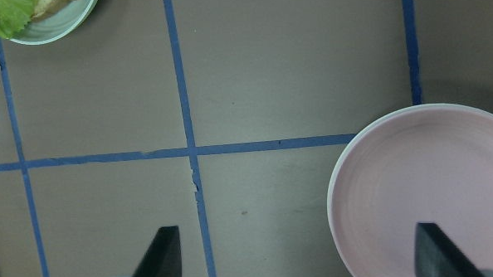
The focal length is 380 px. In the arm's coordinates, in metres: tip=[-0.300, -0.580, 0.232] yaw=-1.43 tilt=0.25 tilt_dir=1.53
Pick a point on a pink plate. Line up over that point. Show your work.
Pink plate: pixel (444, 164)
Going straight down, the gripper lands at: (336, 134)
Gap right in the image ≈ 0.102 m
Gap up in the image ≈ -0.024 m
Image right, in the arm's axes = (cos(yaw), sin(yaw)) = (cos(-1.43), sin(-1.43)) = (0.140, -0.990)
Image up, in the arm's axes = (-sin(yaw), cos(yaw)) = (0.990, 0.140)
Move = gap right × image right + gap up × image up = 0.102 × (0.140, -0.990) + (-0.024) × (0.990, 0.140) = (-0.009, -0.104) m
Goal = tip + move = (-0.300, -0.580) + (-0.009, -0.104) = (-0.309, -0.684) m
Length of the move = √((-0.009)² + (-0.104)²) = 0.104 m
Lined up already (within 0.02 m)? 0.104 ≥ 0.02, so no
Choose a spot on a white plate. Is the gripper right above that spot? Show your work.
White plate: pixel (53, 27)
Going straight down, the gripper lands at: (336, 134)
Gap right in the image ≈ -0.326 m
Gap up in the image ≈ 0.122 m
Image right, in the arm's axes = (cos(yaw), sin(yaw)) = (cos(-1.43), sin(-1.43)) = (0.140, -0.990)
Image up, in the arm's axes = (-sin(yaw), cos(yaw)) = (0.990, 0.140)
Move = gap right × image right + gap up × image up = -0.326 × (0.140, -0.990) + 0.122 × (0.990, 0.140) = (0.075, 0.340) m
Goal = tip + move = (-0.300, -0.580) + (0.075, 0.340) = (-0.225, -0.240) m
Length of the move = √(0.075² + 0.340²) = 0.348 m
Lined up (within 0.02 m)? 0.348 ≥ 0.02, so no
